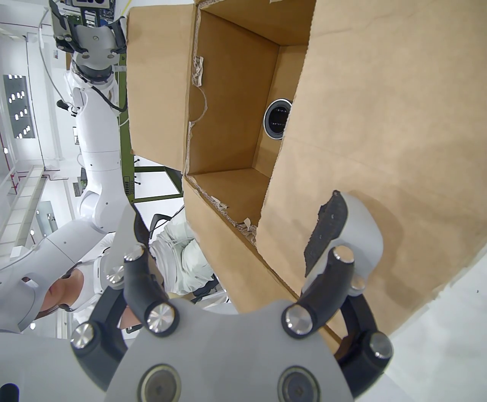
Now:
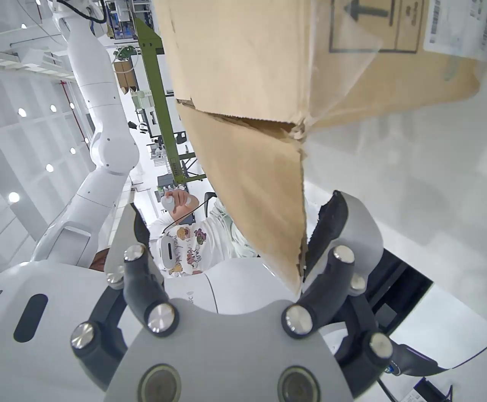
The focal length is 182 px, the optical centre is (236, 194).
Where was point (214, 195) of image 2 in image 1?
[165, 218]
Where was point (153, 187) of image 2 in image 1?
[73, 178]
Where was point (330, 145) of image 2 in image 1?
hidden
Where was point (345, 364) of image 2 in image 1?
on the gripper
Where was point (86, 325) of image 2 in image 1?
on the gripper
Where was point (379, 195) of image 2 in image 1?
hidden
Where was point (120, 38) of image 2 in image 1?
[71, 3]
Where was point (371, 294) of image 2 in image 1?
hidden
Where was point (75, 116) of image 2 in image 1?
out of view
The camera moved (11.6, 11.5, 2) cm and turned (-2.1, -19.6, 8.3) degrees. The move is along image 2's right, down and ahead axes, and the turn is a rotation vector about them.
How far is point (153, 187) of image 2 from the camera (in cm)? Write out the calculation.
Same point in image 1: (73, 178)
Lens distortion: too large to triangulate
Depth by eye ≈ 634.0 cm
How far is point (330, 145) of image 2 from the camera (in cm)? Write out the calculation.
Same point in image 1: hidden, so can't triangulate
Depth by eye ≈ 24.1 cm
